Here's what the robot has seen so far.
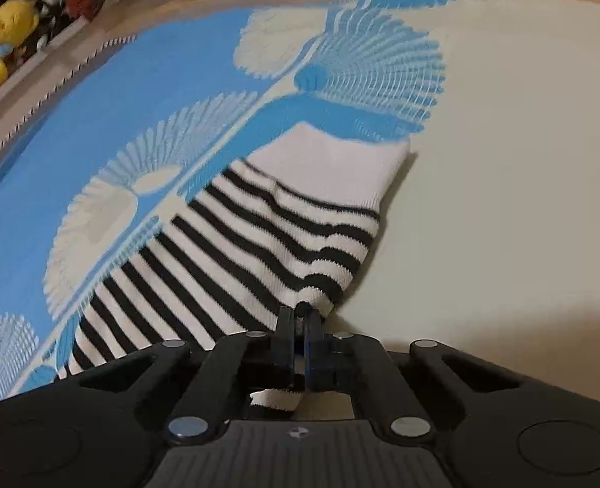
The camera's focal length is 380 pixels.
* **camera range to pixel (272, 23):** 0.409 m.
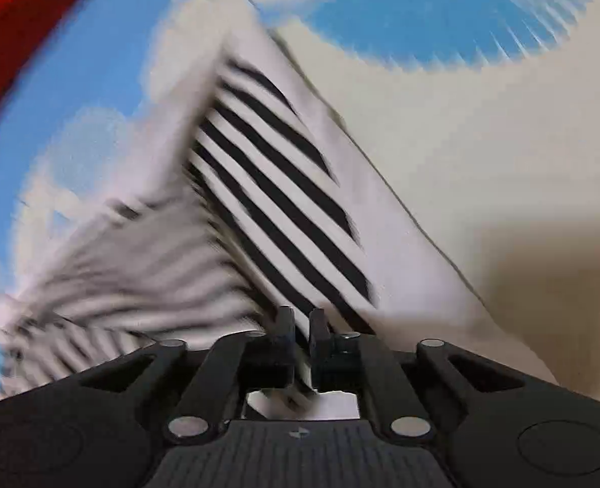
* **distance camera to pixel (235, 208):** 0.222 m.
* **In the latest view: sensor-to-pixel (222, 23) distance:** 0.294 m.
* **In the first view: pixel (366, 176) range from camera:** 0.203 m.
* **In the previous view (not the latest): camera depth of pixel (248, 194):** 0.226 m.
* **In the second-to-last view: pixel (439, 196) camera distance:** 0.189 m.
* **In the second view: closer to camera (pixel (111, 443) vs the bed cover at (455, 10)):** Pixel (111, 443).
